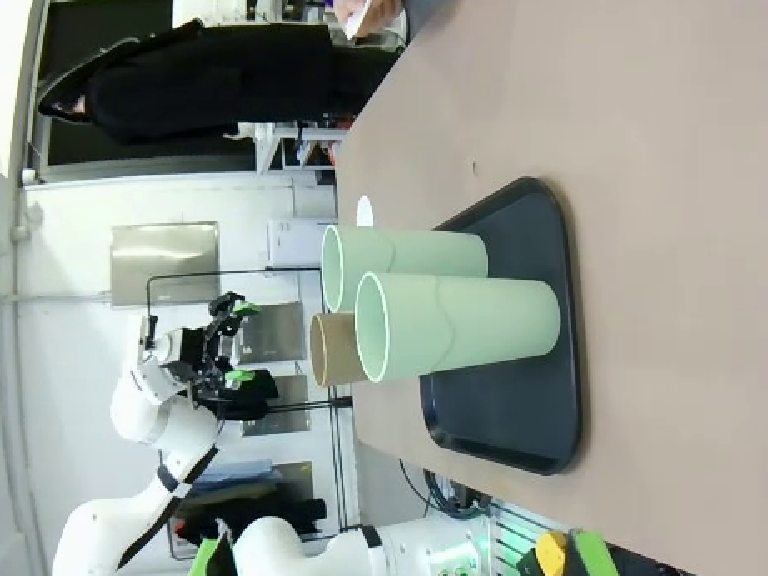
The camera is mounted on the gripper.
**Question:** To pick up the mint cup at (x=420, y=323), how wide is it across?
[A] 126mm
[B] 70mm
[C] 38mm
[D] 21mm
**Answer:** [B]

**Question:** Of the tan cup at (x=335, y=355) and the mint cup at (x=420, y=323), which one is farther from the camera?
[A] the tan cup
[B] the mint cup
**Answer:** [A]

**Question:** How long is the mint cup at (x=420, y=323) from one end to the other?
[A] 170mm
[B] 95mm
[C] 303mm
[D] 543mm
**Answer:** [A]

